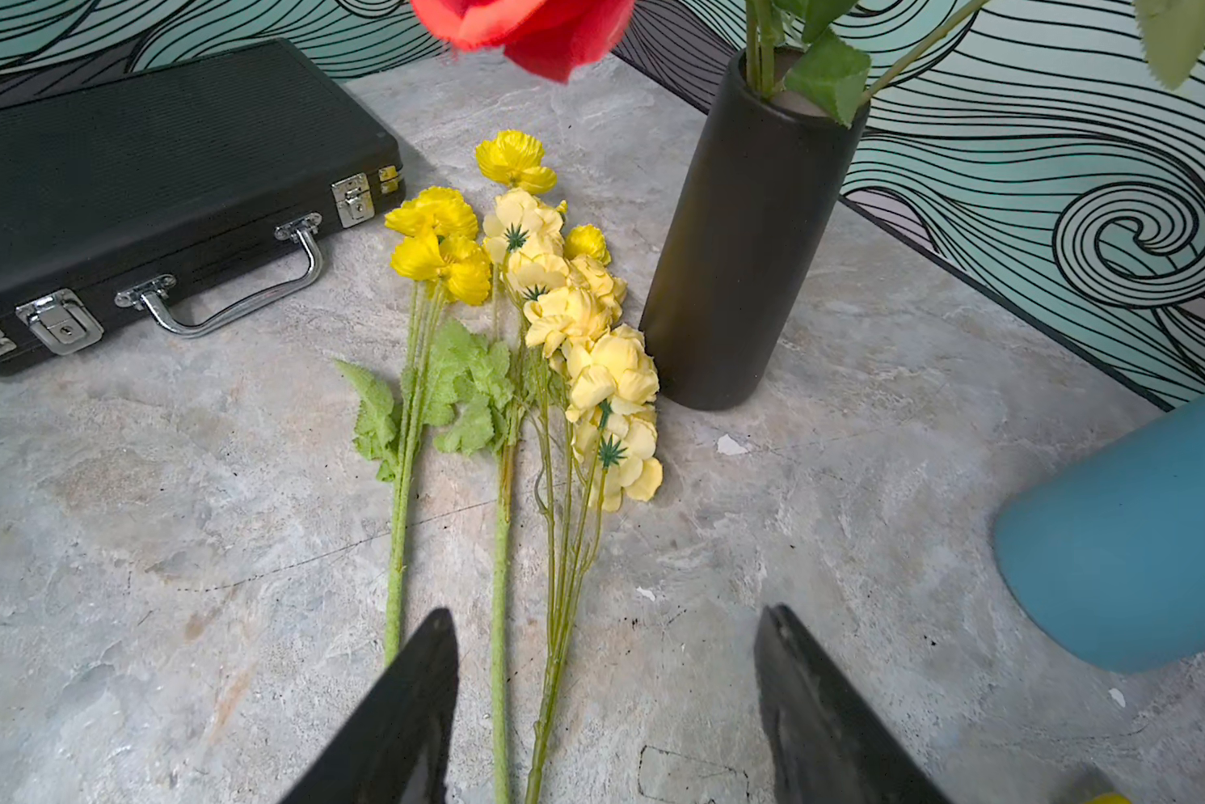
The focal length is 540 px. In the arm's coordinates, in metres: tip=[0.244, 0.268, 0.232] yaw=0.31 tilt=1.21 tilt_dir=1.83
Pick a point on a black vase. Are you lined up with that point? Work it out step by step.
Black vase: pixel (747, 251)
Going straight down, the gripper lands at: (535, 778)
Gap right in the image ≈ 0.091 m
Gap up in the image ≈ 0.206 m
Image right, in the arm's axes = (cos(yaw), sin(yaw)) = (cos(0.31), sin(0.31)) = (0.952, 0.305)
Image up, in the arm's axes = (-sin(yaw), cos(yaw)) = (-0.305, 0.952)
Move = gap right * image right + gap up * image up = 0.091 * (0.952, 0.305) + 0.206 * (-0.305, 0.952) = (0.024, 0.224) m
Target = tip + move = (0.244, 0.268) + (0.024, 0.224) = (0.268, 0.492) m
Length of the move = sqrt(0.024^2 + 0.224^2) = 0.225 m
Lined up (within 0.02 m)? 0.225 >= 0.02, so no
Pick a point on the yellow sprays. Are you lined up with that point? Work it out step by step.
Yellow sprays: pixel (563, 319)
Going straight down, the gripper lands at: (535, 778)
Gap right in the image ≈ -0.003 m
Gap up in the image ≈ 0.229 m
Image right, in the arm's axes = (cos(yaw), sin(yaw)) = (cos(0.31), sin(0.31)) = (0.952, 0.305)
Image up, in the arm's axes = (-sin(yaw), cos(yaw)) = (-0.305, 0.952)
Move = gap right * image right + gap up * image up = -0.003 * (0.952, 0.305) + 0.229 * (-0.305, 0.952) = (-0.073, 0.217) m
Target = tip + move = (0.244, 0.268) + (-0.073, 0.217) = (0.171, 0.485) m
Length of the move = sqrt((-0.073)^2 + 0.217^2) = 0.229 m
Lined up (within 0.02 m)? 0.229 >= 0.02, so no
